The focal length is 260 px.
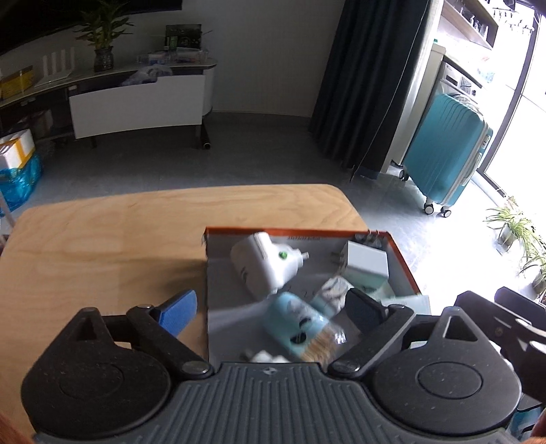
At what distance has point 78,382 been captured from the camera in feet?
0.14

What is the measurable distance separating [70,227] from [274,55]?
1359mm

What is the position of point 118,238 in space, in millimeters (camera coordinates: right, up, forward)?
(-190, -3, 271)

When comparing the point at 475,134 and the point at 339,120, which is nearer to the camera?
the point at 475,134

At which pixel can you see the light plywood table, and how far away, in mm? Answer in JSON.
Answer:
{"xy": [102, 246], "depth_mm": 258}

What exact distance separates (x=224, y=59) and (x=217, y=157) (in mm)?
584

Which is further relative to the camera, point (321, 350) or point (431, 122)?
point (431, 122)

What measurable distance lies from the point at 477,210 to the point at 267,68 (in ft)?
5.53

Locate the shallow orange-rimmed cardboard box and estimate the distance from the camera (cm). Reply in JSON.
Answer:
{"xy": [403, 263], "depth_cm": 27.2}

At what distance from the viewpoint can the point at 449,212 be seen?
1188 mm

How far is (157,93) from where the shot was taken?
0.80m

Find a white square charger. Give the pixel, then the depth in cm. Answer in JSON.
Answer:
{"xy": [367, 261], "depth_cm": 25.0}

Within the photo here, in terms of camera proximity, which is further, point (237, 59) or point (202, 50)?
point (237, 59)

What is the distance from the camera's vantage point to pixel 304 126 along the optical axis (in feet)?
5.07

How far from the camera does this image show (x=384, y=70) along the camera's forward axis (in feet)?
2.89

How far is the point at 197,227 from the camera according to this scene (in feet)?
1.01

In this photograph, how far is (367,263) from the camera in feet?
0.81

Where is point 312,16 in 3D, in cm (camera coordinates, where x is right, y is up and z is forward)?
(20.4, 119.4, 100.2)

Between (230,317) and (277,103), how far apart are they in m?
1.47

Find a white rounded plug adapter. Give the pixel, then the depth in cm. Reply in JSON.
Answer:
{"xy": [259, 263], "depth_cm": 23.0}

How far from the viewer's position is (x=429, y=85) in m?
1.10
